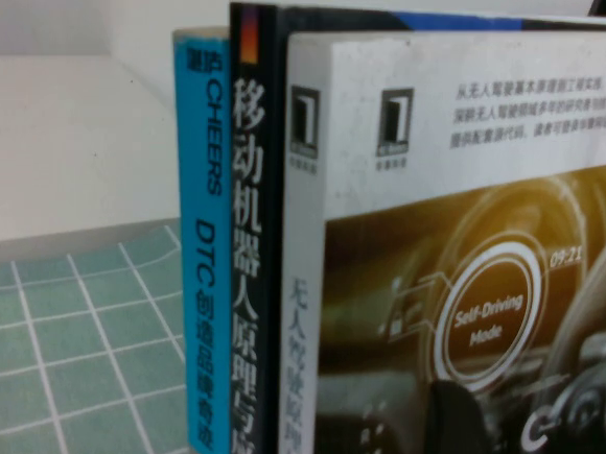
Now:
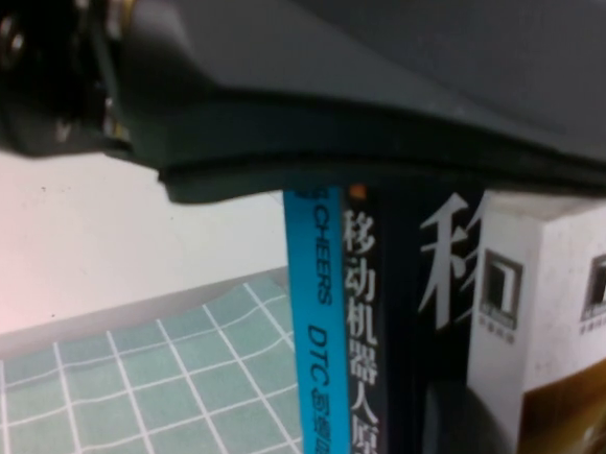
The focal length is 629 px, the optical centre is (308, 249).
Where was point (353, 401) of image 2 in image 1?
[235, 297]
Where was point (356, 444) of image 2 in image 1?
[236, 344]
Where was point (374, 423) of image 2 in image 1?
[254, 319]
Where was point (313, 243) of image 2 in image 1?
[205, 125]
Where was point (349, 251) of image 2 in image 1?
[238, 127]
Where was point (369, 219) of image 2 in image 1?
[260, 88]
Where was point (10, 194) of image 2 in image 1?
out of view
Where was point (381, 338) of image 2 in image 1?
[267, 225]
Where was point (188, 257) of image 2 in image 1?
[108, 195]
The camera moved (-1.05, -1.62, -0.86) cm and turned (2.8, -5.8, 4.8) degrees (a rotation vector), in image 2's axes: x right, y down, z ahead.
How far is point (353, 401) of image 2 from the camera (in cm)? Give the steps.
Same point in image 1: (235, 297)
Lens distortion: small
Corrected for the turn = (235, 297) rotated by (-2.8, 5.8, -4.8) degrees = (304, 331)
Parallax in y = 331 - 401 = -70 px
Pixels from centre = 331 - 249 = 82 px
Depth = (focal length × move down - pixels from centre × move ahead) / parallax = (629 × (-1.62) - 82 × (-0.86)) / (-70) = (-1018.98 - (-70.52)) / (-70) = -948.46 / (-70) = 13.5 cm
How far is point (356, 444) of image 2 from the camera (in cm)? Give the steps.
Same point in image 1: (236, 344)
Lens distortion: small
Corrected for the turn = (236, 344) rotated by (-2.8, 5.8, -4.8) degrees = (309, 378)
Parallax in y = 378 - 444 = -66 px
Pixels from centre = 378 - 249 = 129 px
Depth = (focal length × move down - pixels from centre × move ahead) / parallax = (629 × (-1.62) - 129 × (-0.86)) / (-66) = (-1018.98 - (-110.94)) / (-66) = -908.04 / (-66) = 13.8 cm
